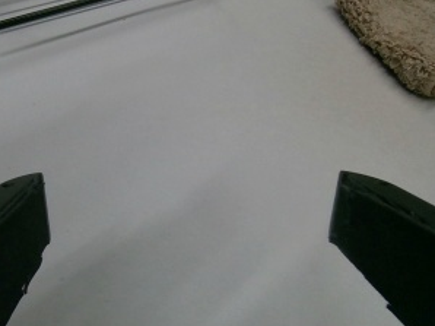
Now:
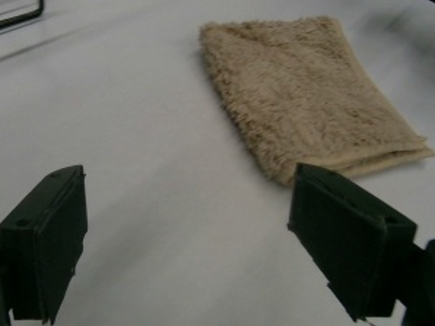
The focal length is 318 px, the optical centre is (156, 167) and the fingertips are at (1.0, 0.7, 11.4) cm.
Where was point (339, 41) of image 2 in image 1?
out of view
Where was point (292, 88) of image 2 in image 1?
[423, 27]
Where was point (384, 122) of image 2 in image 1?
out of view
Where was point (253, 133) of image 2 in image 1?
[397, 54]
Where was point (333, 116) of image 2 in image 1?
out of view
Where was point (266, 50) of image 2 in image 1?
[394, 1]
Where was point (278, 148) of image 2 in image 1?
[425, 61]
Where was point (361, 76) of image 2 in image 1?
out of view
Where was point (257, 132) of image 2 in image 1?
[402, 52]
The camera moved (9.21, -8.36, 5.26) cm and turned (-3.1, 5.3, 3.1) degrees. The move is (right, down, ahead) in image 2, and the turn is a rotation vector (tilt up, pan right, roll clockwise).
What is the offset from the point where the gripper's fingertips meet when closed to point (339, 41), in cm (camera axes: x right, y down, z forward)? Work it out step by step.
Match in image 1: out of view, so can't triangulate
Depth by eye ≈ 24.4 cm
Right of the camera ≈ 14.2 cm
Down from the camera ≈ -9.7 cm
From the fingertips = (right, down, depth) - fingertips = (14.2, -9.7, 24.4) - (1.0, 0.7, 11.4) = (13.2, -10.4, 13.0) cm
Would closing now pinch that exact spot? no
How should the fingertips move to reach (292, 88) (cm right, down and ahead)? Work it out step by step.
Match in image 1: (423, 27)
Lens distortion: small
Corrected for the turn = (423, 27) rotated by (3.1, -5.3, -3.1) degrees = (374, 3)
Disparity in y = 3 - 88 = -85 px
Pixels from centre = 3 - 167 = -164 px
Depth = (focal length × move down - pixels from centre × move ahead) / disparity = (318 × (-8.36) - (-164) × 5.26) / (-85) = (-2658.48 - (-862.64)) / (-85) = -1795.84 / (-85) = 21.1 cm
Right of the camera = (x - centre x) × depth / focal length = (292 - 156) × 21.1 / 318 = 9.0 cm
Down from the camera = (y - centre y) × depth / focal length = (88 - 167) × 21.1 / 318 = -5.2 cm
From the fingertips = (right, down, depth) - fingertips = (9.0, -5.2, 21.1) - (1.0, 0.7, 11.4) = (8.0, -5.9, 9.7) cm
Would closing now pinch that exact spot? no
